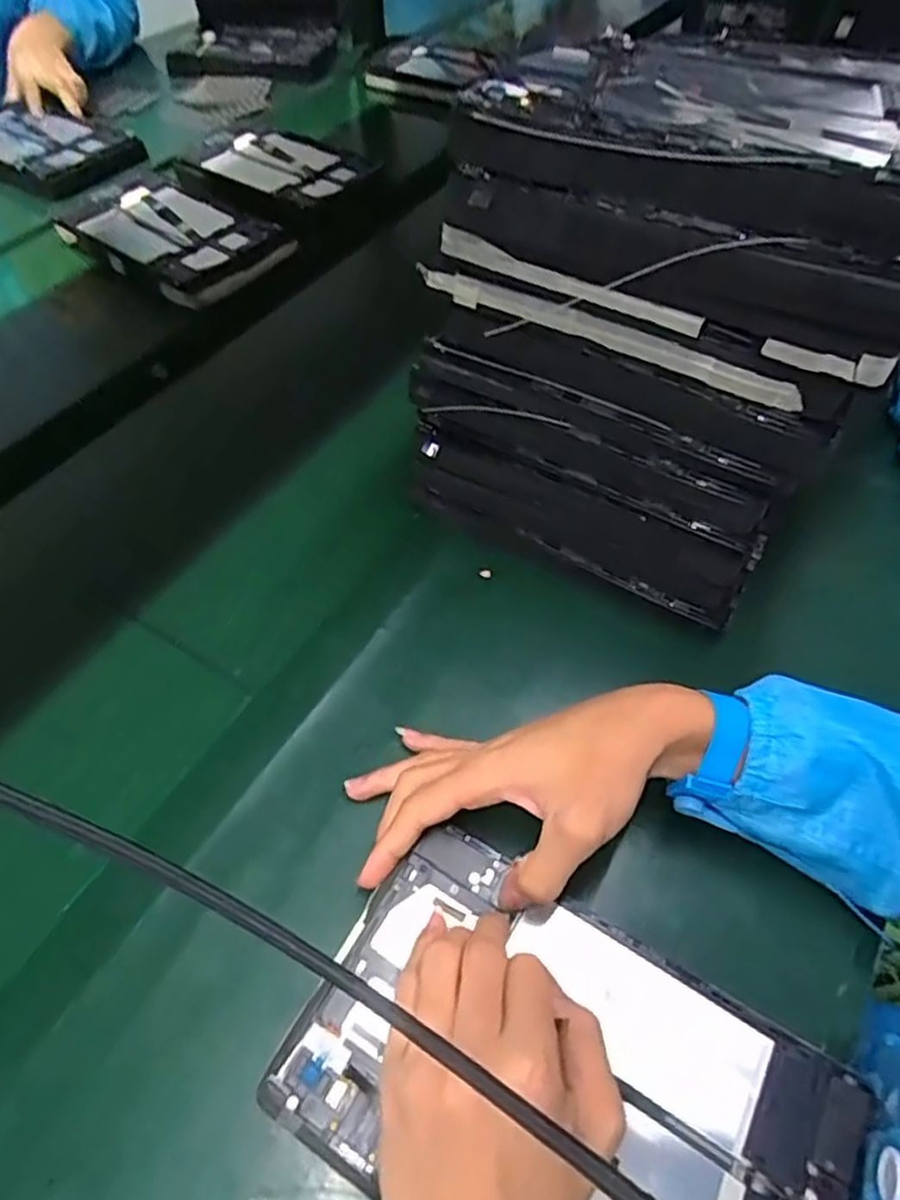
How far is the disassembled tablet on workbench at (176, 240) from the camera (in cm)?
79.3
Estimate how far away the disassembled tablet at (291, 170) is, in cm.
87.3
